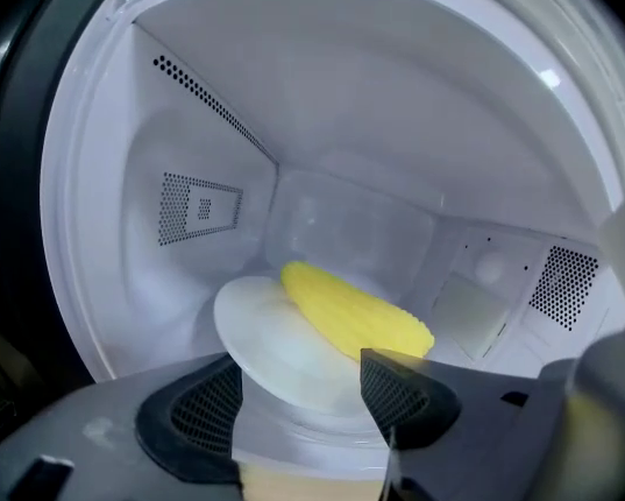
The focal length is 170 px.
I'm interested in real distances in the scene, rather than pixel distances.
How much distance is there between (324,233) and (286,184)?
98 mm

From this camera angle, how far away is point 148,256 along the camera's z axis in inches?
3.57

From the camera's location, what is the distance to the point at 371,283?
28.8cm

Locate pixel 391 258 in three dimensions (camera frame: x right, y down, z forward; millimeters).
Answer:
(131, 11, 280)

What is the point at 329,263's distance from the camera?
0.289 m

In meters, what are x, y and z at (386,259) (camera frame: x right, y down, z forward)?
(0.123, 0.013, 0.281)

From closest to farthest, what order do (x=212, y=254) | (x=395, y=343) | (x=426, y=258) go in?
(x=395, y=343)
(x=212, y=254)
(x=426, y=258)

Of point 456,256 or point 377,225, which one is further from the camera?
point 377,225

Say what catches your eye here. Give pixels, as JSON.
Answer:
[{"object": "white plate", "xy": [264, 340]}]

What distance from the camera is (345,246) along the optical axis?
28.3 centimetres

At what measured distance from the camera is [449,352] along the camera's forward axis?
164 millimetres

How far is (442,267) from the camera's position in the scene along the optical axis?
0.229 meters

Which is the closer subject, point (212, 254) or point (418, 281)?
point (212, 254)

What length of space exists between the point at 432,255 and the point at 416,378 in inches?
10.28

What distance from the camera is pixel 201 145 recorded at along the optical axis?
0.112 meters

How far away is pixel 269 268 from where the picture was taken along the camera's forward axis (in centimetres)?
28.7

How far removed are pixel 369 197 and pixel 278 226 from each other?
0.151 metres

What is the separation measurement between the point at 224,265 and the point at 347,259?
18.7 centimetres
